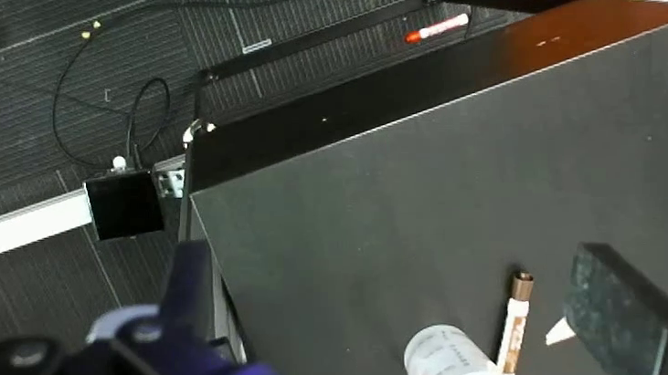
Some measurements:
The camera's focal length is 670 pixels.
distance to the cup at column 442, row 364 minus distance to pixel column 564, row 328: -10.4 cm
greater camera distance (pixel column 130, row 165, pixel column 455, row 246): Pixel column 130, row 165
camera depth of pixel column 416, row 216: 62.5 cm
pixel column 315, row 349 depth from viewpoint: 65.1 cm
